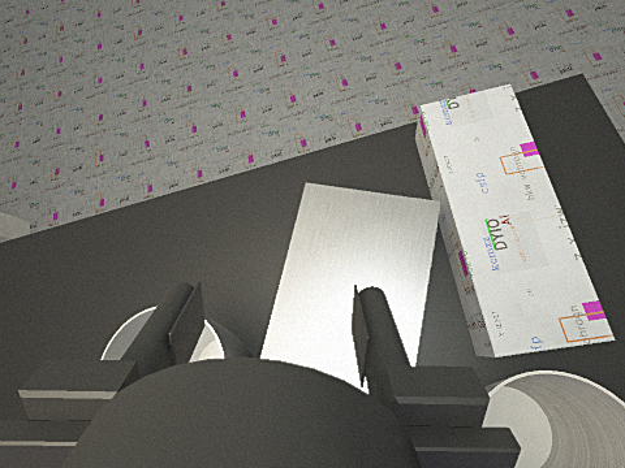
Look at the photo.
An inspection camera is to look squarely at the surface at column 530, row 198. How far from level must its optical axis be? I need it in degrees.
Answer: 90
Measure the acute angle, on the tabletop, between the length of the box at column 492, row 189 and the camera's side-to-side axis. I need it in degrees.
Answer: 82
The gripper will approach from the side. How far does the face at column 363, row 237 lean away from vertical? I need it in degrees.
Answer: 90
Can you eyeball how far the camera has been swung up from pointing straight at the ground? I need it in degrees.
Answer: 20
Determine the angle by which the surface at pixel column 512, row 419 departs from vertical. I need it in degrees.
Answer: 90
